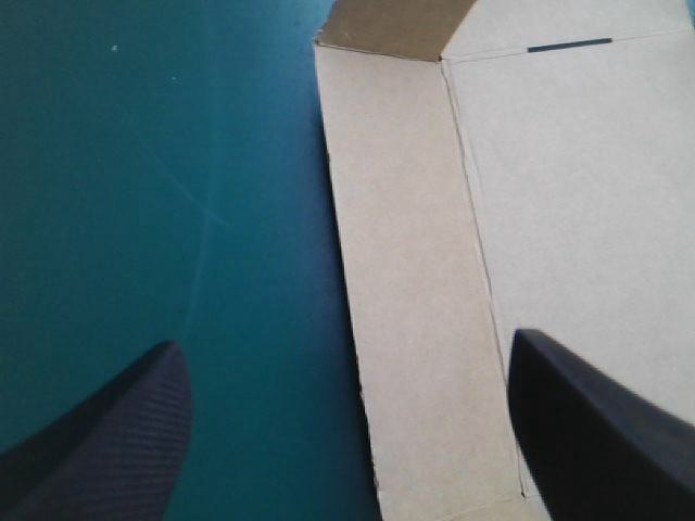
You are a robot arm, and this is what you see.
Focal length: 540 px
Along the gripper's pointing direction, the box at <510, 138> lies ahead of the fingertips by 26.3 centimetres.
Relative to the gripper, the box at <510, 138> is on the right.
